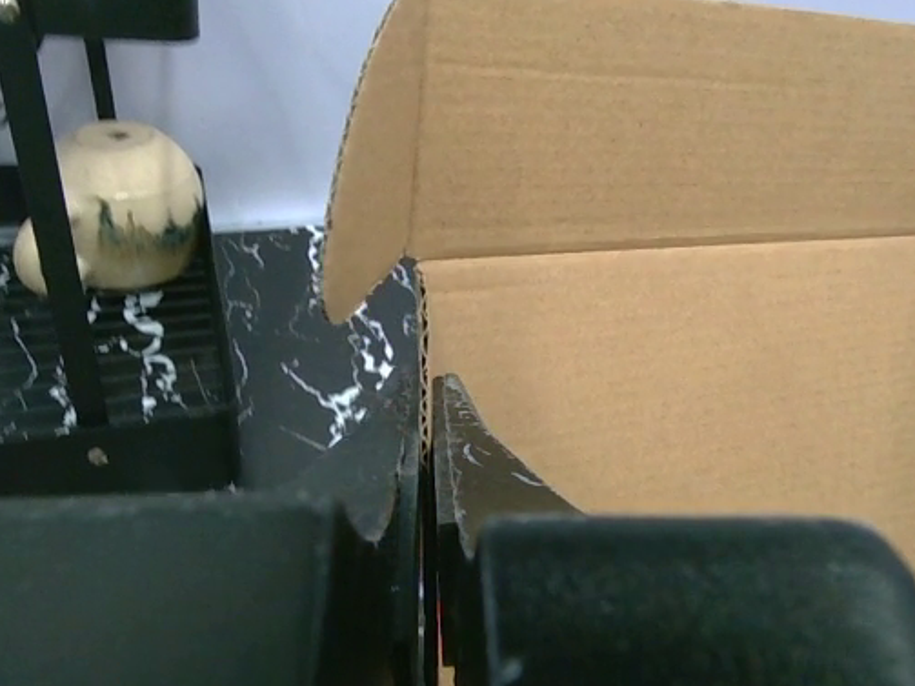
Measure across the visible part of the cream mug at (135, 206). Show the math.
Real size ≈ 10.7 cm
Opposite edges: (119, 121), (151, 286)
Size in the image = √((151 − 119)² + (286 − 121)²) = 168 px
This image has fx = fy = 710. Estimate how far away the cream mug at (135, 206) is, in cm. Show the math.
Distance from the camera = focal length × real size ÷ size in the image = 710 × 10.7 ÷ 168 = 45.2 cm
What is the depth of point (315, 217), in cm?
57.0
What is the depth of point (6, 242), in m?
0.51
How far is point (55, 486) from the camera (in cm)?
30.6
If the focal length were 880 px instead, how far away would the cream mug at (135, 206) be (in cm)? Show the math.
Distance from the camera = focal length × real size ÷ size in the image = 880 × 10.7 ÷ 168 = 56.0 cm
